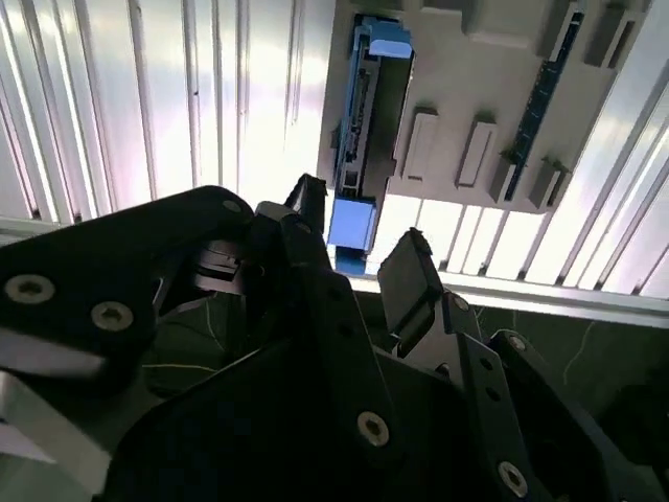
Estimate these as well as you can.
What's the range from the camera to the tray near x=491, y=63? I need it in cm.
Looks like 30.0 centimetres.
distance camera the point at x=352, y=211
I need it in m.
Around 0.203 metres.
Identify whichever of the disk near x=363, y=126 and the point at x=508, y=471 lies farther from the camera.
Farther: the disk near x=363, y=126
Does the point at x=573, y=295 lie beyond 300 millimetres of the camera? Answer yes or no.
yes
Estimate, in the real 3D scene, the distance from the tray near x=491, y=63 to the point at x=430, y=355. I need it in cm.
27.0 centimetres
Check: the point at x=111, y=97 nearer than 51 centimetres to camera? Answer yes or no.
yes
